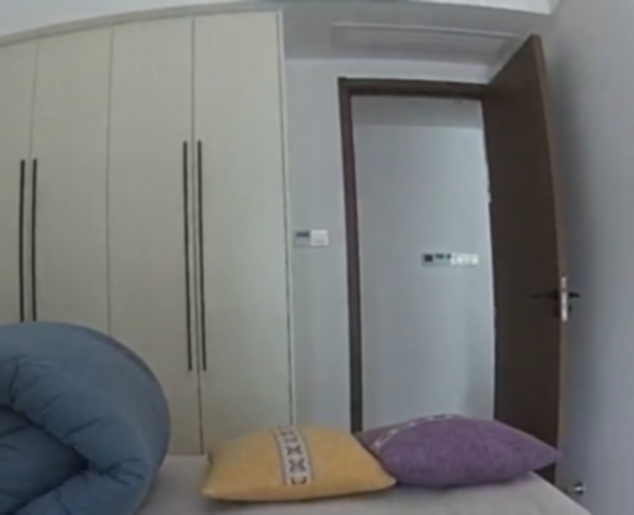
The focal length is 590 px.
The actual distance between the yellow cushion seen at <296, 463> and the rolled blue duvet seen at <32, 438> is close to 0.55m.
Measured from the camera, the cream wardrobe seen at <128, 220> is 2.88m away.
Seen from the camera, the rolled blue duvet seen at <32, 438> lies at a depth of 0.85m.
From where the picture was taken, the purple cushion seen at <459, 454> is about 1.19m away.
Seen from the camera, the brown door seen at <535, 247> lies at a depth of 3.27m.
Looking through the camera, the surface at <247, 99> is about 3.09m away.
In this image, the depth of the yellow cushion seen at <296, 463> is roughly 1.17m.
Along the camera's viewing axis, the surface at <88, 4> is 3.04m out.
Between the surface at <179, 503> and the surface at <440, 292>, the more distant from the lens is the surface at <440, 292>.
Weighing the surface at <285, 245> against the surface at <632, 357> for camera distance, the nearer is the surface at <632, 357>.
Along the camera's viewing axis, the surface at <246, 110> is 3.08m out.
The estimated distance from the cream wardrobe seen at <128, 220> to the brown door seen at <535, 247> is 2.23m.
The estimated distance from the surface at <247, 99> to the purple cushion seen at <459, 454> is 2.37m.
